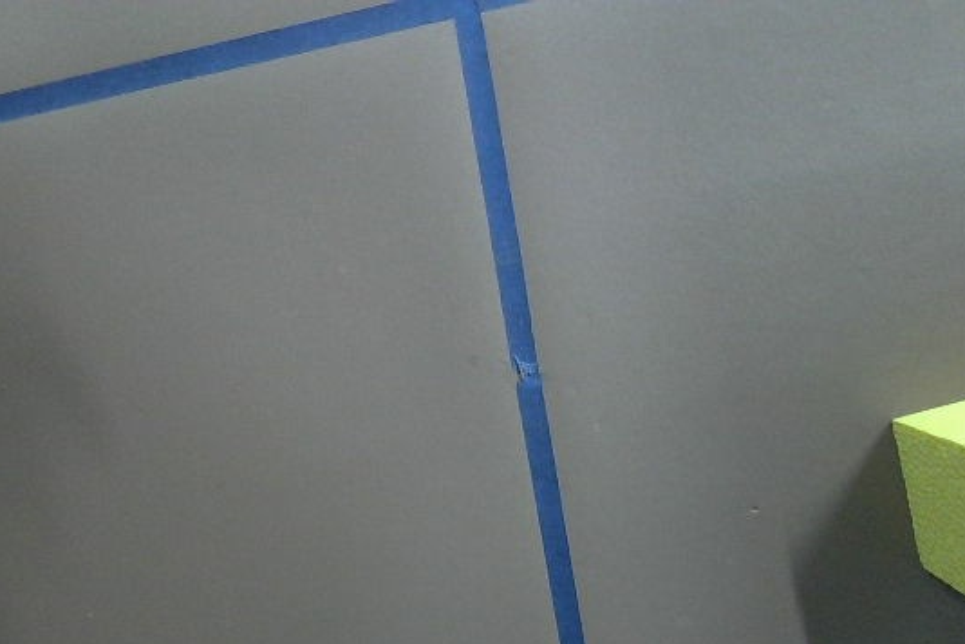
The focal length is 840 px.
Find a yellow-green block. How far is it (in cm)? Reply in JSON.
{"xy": [935, 438], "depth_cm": 28.5}
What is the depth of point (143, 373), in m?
0.33
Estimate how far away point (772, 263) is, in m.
0.30
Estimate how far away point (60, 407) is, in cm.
33.2
